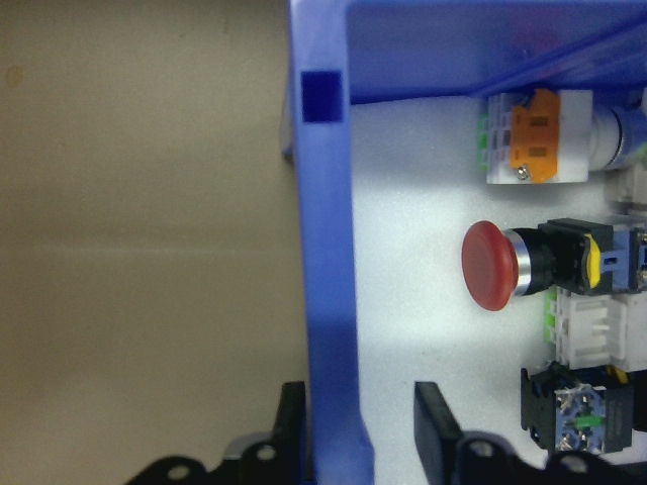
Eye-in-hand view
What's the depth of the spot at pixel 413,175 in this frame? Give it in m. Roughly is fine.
0.23 m
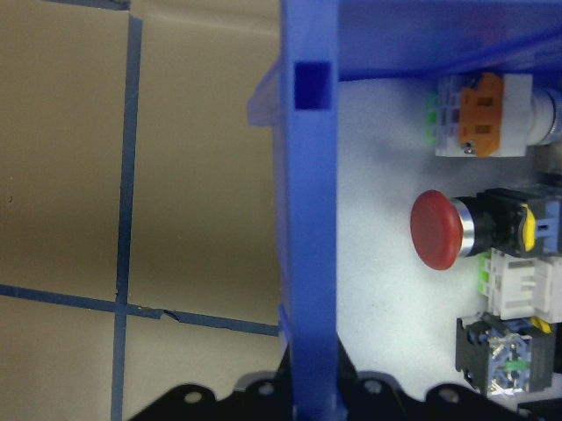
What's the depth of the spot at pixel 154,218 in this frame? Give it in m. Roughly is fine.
0.32 m
